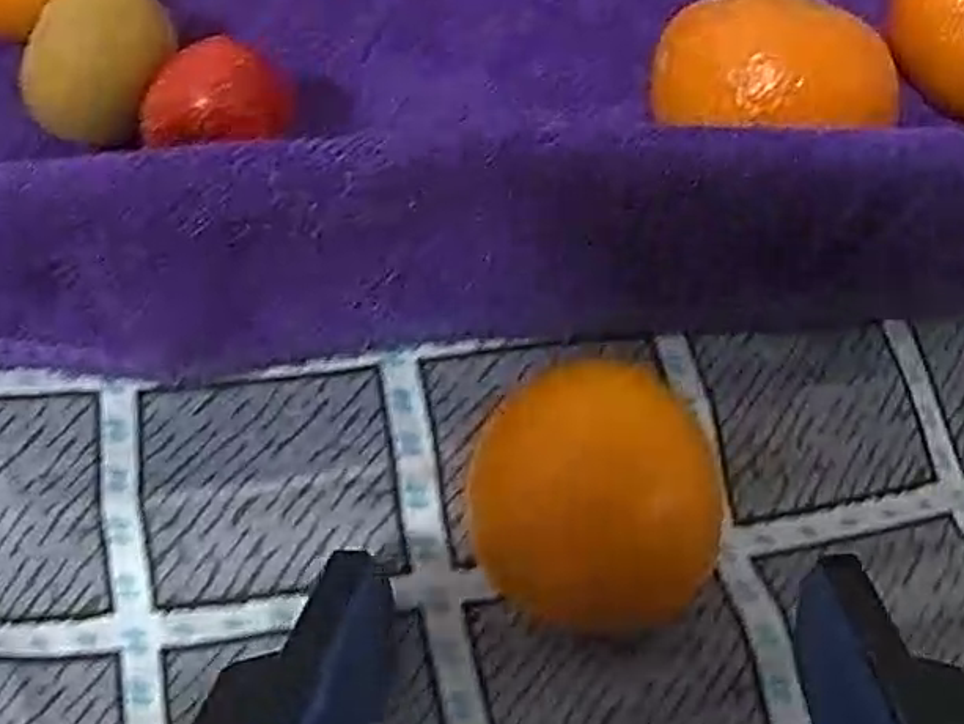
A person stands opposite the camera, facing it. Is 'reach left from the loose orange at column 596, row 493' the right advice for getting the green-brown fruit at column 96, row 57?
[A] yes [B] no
B
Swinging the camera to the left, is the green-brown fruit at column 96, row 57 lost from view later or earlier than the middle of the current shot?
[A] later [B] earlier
A
